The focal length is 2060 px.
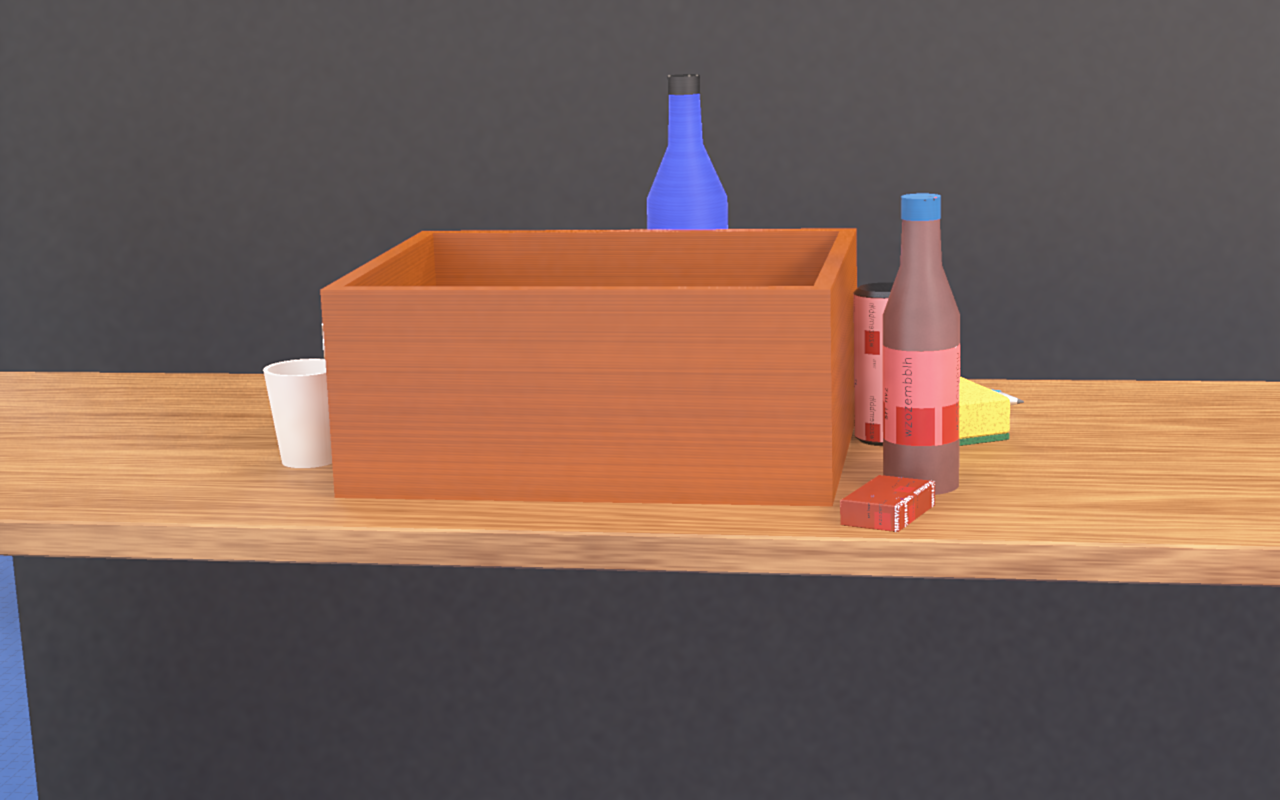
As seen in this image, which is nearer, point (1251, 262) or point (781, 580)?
point (1251, 262)

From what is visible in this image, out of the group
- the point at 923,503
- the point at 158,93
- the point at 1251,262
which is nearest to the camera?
the point at 923,503

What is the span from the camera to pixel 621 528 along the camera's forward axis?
1.551 meters

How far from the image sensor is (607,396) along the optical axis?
1600 millimetres

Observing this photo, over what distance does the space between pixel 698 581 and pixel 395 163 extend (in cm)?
58.4

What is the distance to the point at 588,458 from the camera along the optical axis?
5.295 feet

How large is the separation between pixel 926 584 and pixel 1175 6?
68.0cm

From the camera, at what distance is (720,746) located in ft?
7.868

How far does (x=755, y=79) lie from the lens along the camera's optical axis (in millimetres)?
2211

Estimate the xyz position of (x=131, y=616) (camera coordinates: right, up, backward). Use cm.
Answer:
(-61.5, -26.2, -249.1)

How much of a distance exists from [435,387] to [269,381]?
0.191 m

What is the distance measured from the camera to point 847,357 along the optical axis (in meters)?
1.739

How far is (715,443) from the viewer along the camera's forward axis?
62.75 inches

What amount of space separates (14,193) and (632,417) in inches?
43.20

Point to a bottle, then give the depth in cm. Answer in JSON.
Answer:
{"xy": [921, 356], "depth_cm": 158.5}

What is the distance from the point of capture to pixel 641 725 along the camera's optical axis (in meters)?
2.409

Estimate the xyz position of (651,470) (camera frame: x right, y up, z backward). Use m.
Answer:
(0.009, -0.055, -1.608)

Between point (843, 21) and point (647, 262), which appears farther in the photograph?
point (843, 21)
